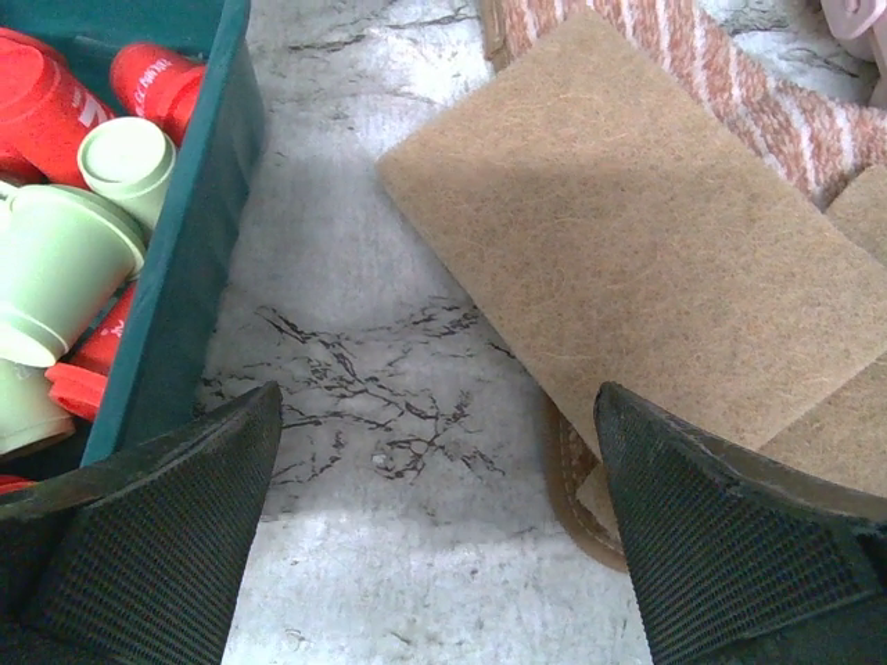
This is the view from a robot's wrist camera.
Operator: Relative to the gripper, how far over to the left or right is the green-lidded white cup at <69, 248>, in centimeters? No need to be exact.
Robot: Left by 9 centimeters
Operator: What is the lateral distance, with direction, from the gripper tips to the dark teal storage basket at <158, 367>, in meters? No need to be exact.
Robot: Left by 0.06 meters
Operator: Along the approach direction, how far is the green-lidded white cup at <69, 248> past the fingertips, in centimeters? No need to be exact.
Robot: Around 2 centimeters
